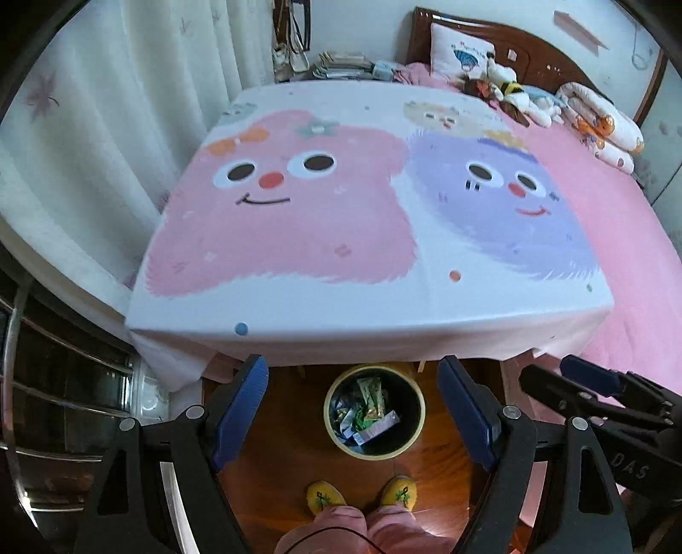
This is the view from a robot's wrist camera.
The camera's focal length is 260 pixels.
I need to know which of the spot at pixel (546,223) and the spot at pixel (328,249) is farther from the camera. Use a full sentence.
Between the spot at pixel (546,223) and the spot at pixel (328,249), the one lying at greater depth is the spot at pixel (546,223).
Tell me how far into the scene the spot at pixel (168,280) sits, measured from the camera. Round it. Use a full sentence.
The estimated depth of the spot at pixel (168,280) from the camera is 25 cm.
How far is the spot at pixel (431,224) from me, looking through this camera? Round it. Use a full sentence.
The z-distance from the camera to the spot at pixel (431,224) is 29 cm.
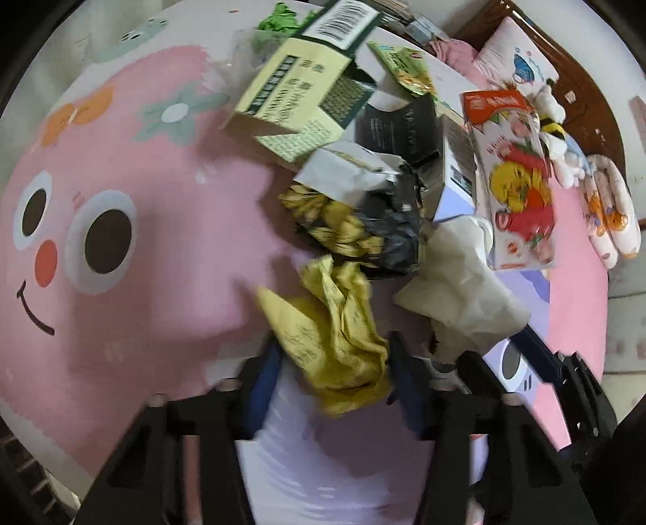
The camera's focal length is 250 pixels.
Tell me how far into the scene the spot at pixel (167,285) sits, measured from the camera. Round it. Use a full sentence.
The estimated depth of the spot at pixel (167,285) from the camera is 12 cm.
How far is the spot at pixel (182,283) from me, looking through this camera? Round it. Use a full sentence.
The z-distance from the camera to the spot at pixel (182,283) is 12 cm.
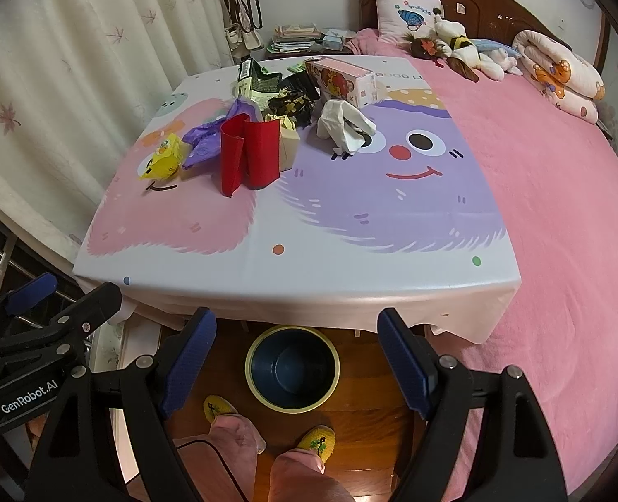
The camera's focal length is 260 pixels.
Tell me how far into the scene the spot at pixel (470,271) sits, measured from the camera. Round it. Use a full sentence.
The estimated depth of the spot at pixel (470,271) from the camera is 25 cm.
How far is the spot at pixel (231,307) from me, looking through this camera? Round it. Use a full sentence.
The z-distance from the camera to the spot at pixel (231,307) is 28 cm.
